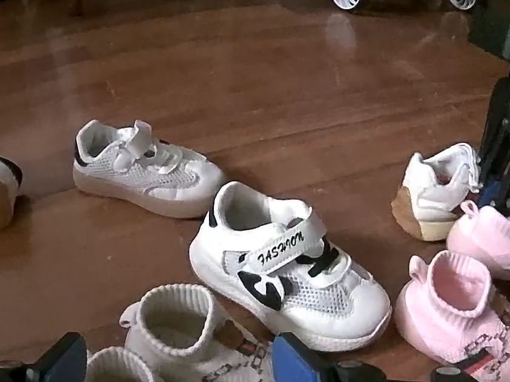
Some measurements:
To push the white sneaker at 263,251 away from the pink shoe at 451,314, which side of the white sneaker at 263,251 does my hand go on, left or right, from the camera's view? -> right
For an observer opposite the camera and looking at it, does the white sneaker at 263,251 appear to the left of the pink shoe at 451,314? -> no
